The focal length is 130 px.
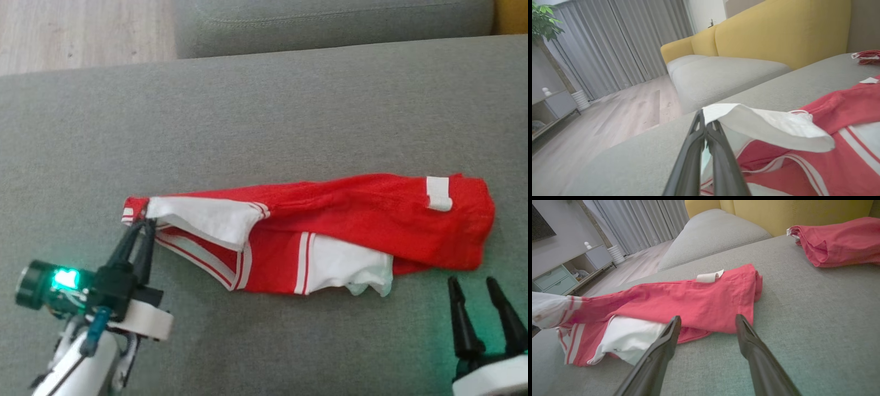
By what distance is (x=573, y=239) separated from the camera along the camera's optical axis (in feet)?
7.474

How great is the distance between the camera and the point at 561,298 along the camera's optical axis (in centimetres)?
19.4

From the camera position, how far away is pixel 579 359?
0.200 meters

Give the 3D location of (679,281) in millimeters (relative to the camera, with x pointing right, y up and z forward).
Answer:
(-39, 40, 199)

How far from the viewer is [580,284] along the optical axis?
6.409ft

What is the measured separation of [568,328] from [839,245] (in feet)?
1.392

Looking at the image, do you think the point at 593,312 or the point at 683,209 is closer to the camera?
the point at 593,312

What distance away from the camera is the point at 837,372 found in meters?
0.110

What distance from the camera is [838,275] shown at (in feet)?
0.583

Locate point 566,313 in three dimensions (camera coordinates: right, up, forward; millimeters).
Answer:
(-216, -7, 197)

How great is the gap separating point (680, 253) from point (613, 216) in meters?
3.781

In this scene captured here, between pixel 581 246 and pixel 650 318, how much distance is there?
339.4 cm

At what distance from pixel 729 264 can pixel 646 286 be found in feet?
0.578

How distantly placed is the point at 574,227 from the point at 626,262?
102.4 cm

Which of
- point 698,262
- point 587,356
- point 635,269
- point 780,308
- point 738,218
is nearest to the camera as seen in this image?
point 780,308

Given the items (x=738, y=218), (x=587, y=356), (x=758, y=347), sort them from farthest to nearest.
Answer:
(x=738, y=218)
(x=587, y=356)
(x=758, y=347)

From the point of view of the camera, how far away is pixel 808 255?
0.211 meters

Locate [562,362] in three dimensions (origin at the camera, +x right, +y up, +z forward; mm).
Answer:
(-255, -95, 224)

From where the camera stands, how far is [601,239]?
2.829 m

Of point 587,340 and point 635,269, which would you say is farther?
point 635,269

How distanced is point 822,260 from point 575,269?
3.117 metres

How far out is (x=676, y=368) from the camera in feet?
0.504

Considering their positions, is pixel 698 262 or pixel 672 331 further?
pixel 698 262
